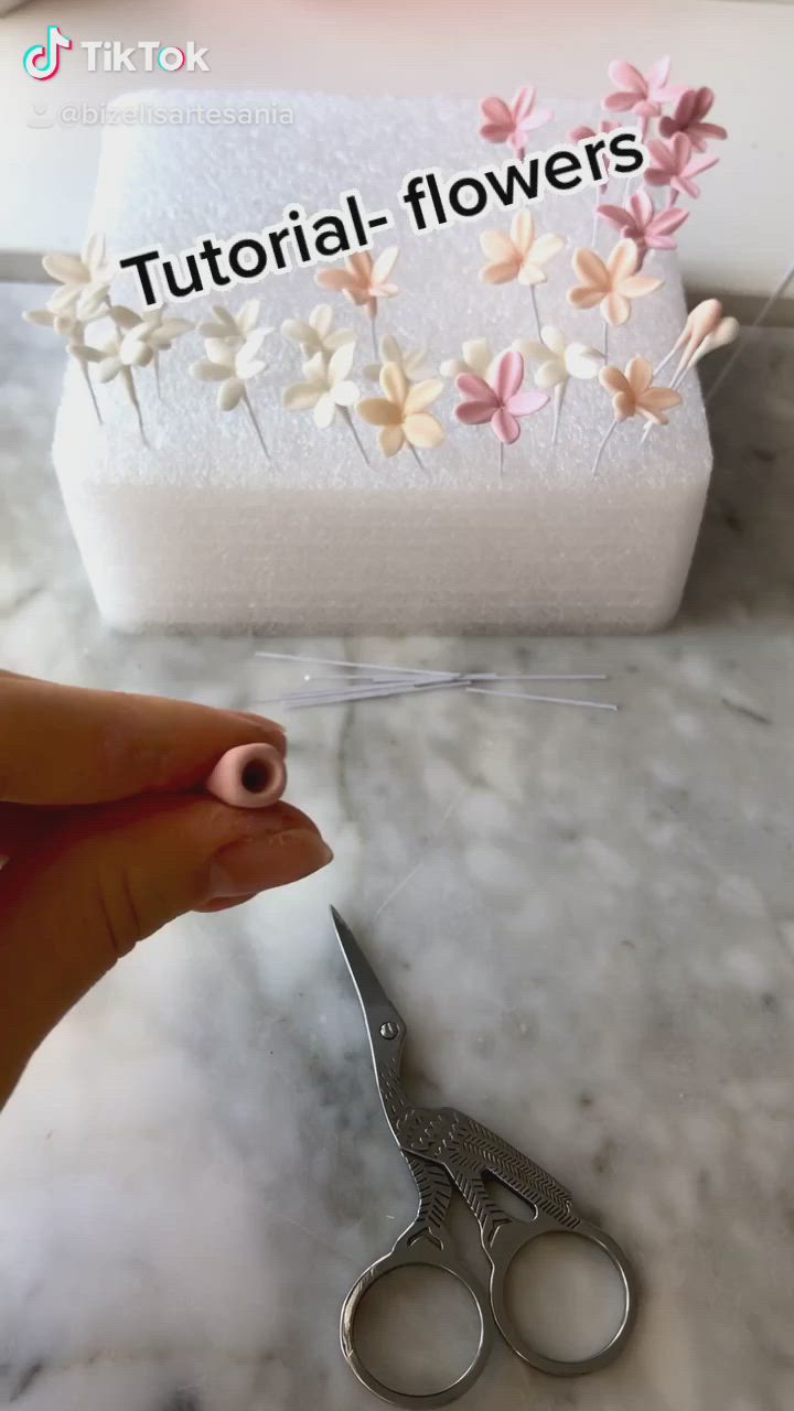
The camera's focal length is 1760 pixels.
Prompt: Depth reading at the scissors handle ring @ (x=506, y=1323) (millimetres)? Reply in plain English.
Response: It's 282 millimeters away.

Prompt: Depth of the scissors blade from the viewer (millimetres)? Reply in plain English.
Response: Roughly 307 millimeters.

Prompt: Is the separation between the point at (x=228, y=1044) and the camera under 560 millimeters? Answer yes or no.
Response: yes

Prompt: Less than 100 millimeters between the lens and the point at (x=377, y=1120)? Answer yes or no.
Response: no

Prompt: If I'm looking through this camera, how far away is the point at (x=468, y=760) (millimetres)? Reply in plain English.
Response: That's 341 millimeters.

